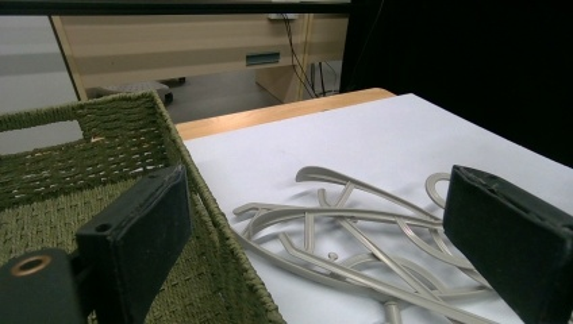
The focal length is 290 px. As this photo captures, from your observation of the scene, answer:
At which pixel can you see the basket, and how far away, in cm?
(61, 176), 34.1 cm

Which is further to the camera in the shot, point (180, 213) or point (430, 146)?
point (430, 146)

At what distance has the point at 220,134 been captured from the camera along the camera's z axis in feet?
1.667

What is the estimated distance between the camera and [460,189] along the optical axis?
0.084 m

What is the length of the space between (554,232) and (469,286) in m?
0.308

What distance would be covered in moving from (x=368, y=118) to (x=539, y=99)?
0.652 m

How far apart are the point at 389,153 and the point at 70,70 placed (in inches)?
52.04

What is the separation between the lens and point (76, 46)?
1178mm

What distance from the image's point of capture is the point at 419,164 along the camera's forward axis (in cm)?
48.9

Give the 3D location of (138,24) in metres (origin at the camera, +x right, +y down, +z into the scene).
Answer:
(-0.642, -0.592, 1.257)

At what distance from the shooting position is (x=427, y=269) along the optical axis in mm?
321

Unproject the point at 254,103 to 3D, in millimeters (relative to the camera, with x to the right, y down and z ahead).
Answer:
(-223, -404, 2022)

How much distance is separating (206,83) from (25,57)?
1.220 m

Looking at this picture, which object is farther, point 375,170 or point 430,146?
point 430,146

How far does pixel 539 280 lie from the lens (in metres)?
0.063

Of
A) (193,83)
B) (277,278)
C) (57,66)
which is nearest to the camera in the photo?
(277,278)

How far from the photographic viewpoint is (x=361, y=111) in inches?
25.19

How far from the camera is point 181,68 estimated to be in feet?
4.801
